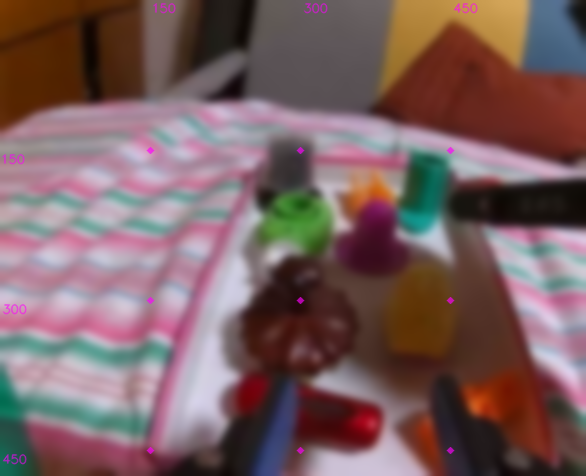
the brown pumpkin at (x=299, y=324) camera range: 7.5 inches
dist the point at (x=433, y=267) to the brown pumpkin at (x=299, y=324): 4.1 inches
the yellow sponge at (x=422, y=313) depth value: 8.2 inches
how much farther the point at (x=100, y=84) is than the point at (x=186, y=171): 25.6 inches
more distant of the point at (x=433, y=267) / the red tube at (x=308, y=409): The point at (x=433, y=267)
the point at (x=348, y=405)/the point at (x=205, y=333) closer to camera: The point at (x=348, y=405)
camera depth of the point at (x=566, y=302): 10.2 inches
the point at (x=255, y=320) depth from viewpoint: 7.8 inches
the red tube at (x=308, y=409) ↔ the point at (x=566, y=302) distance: 9.5 inches
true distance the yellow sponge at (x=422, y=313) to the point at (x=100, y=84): 47.9 inches
